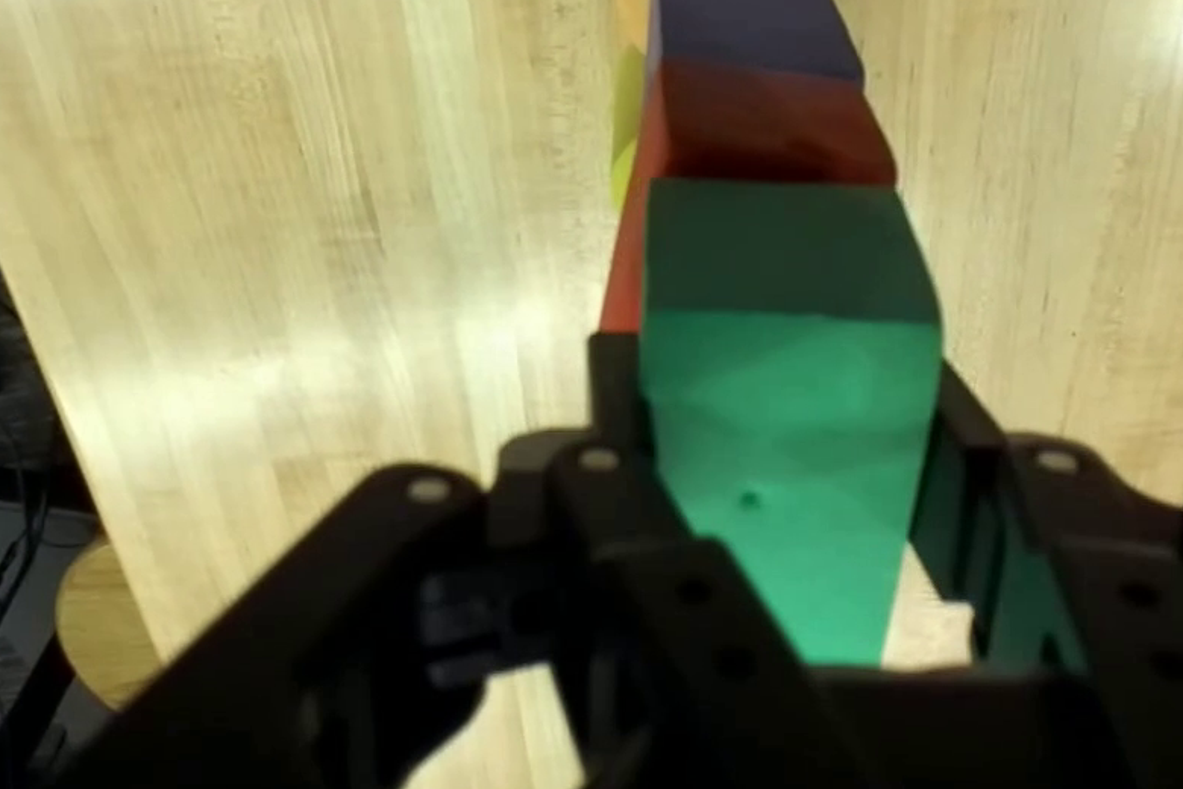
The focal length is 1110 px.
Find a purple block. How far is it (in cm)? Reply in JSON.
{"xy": [743, 3], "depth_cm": 22.3}
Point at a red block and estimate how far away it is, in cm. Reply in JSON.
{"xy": [737, 125], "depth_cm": 17.6}
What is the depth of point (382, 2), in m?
0.432
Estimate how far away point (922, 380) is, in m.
0.141
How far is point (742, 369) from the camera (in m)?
0.142
